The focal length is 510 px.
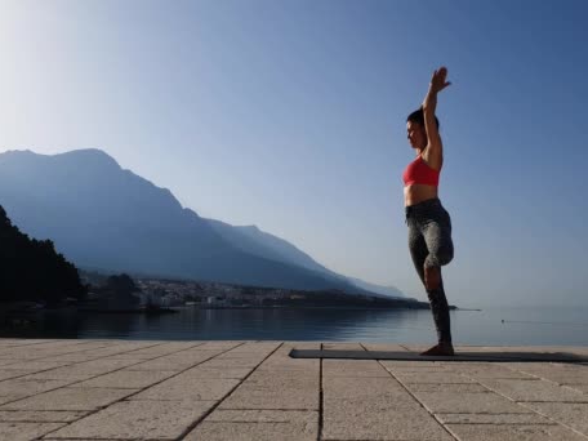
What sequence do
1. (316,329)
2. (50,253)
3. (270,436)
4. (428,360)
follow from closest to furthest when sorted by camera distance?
1. (270,436)
2. (428,360)
3. (316,329)
4. (50,253)

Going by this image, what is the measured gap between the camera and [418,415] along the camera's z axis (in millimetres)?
2579

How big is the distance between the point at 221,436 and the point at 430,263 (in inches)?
155

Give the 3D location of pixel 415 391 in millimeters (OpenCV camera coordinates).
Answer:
(806, 1128, 3326)

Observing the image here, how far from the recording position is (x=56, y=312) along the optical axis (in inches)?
2903

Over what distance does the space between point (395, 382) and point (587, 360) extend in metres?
2.92

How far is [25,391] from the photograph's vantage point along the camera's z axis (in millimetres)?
3313

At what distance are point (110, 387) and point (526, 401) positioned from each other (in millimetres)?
2679

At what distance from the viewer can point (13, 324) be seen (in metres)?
50.8

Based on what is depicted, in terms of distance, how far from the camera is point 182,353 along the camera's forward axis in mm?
5856

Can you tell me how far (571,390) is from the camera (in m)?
3.43

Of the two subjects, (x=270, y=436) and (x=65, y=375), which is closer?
(x=270, y=436)

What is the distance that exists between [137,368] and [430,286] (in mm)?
3213

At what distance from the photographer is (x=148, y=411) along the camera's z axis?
264 cm

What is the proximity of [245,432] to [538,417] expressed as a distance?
59.8 inches

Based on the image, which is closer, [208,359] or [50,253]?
[208,359]

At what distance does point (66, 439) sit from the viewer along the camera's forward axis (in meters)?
2.13

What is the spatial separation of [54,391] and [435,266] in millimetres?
3896

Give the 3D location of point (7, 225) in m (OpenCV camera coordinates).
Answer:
(-37.60, 0.59, 67.24)

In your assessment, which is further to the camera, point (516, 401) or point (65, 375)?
point (65, 375)

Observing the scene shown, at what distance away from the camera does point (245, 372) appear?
419 centimetres

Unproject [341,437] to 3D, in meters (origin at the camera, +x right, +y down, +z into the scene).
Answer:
(0.20, 0.92, 2.15)

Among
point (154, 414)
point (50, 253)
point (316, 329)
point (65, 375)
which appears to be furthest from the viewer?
point (50, 253)
